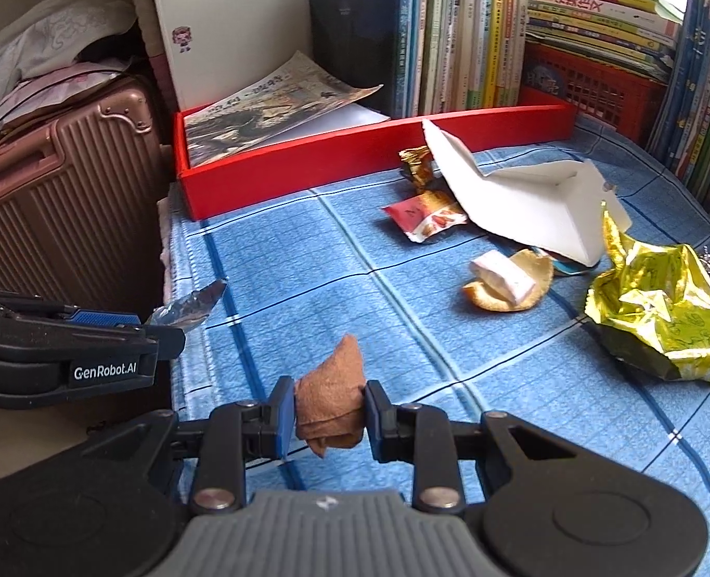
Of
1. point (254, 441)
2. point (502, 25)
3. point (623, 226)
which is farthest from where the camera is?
point (502, 25)

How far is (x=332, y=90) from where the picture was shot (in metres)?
0.420

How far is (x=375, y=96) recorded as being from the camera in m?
0.417

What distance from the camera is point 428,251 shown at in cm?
29.3

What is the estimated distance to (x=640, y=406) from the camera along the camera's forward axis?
0.182 meters

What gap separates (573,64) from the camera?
41.6 centimetres

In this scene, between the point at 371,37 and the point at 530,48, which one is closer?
the point at 371,37

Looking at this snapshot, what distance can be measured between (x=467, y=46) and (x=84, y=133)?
0.552 metres

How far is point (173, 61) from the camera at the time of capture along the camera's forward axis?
441 mm

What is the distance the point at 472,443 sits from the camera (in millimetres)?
87

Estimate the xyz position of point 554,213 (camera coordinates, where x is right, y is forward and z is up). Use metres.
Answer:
(0.183, 0.316, 0.068)

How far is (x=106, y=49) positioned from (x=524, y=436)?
0.751 m

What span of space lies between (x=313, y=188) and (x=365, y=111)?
0.114 metres

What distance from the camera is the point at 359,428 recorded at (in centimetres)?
13.2

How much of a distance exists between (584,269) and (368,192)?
20.2 cm

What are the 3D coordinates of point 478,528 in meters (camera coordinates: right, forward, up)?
(0.020, 0.050, -0.037)

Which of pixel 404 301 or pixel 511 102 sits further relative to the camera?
pixel 511 102
